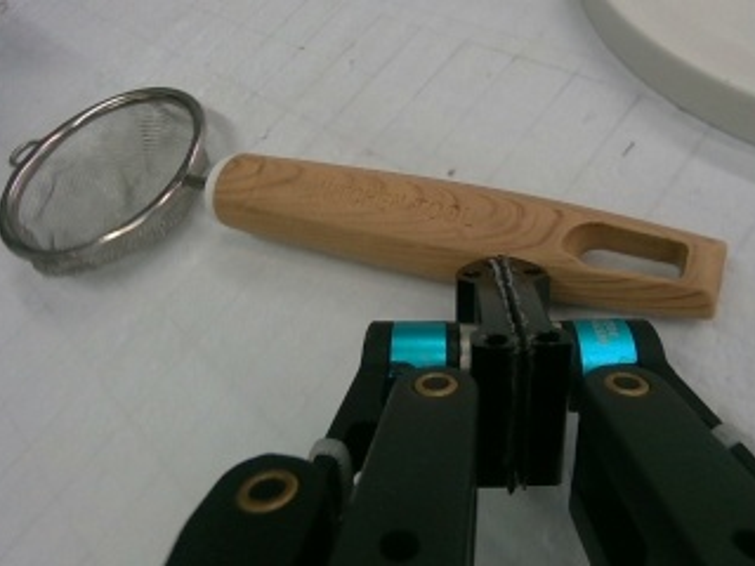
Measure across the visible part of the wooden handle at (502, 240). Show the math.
True span ≈ 12.2 cm
Endpoints: (208, 186), (720, 281)
Span in the image = √((720 - 208)² + (281 - 186)²) = 521 px
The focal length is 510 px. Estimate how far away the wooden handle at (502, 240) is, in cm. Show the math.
Distance from the camera = focal length · true span / span in the image = 510 · 12.2 / 521 = 11.9 cm
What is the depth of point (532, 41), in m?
0.151
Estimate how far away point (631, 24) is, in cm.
12.7
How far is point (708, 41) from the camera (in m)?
0.118
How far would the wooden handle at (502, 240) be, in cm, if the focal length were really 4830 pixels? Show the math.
Distance from the camera = focal length · true span / span in the image = 4830 · 12.2 / 521 = 113.1 cm
